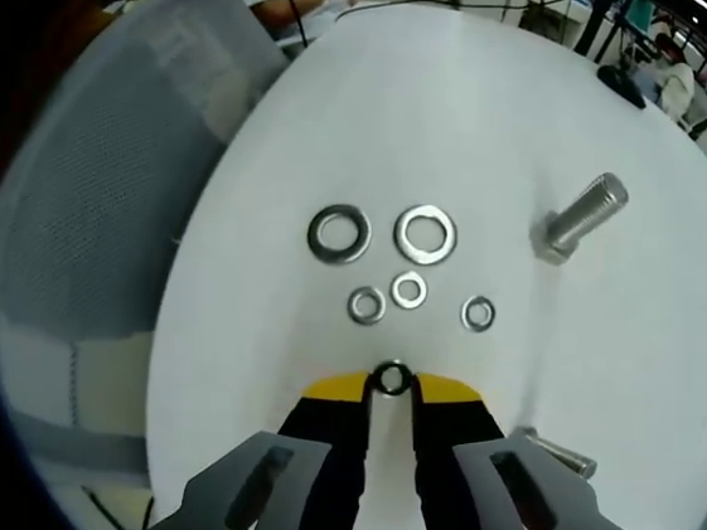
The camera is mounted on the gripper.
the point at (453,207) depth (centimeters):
14.6
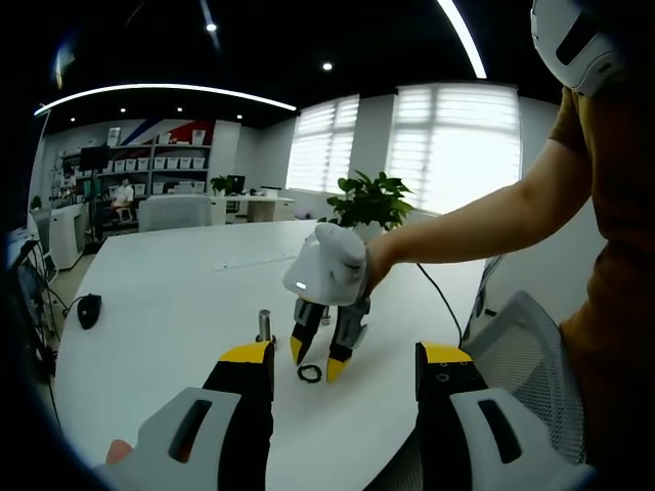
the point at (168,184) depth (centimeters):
247.6
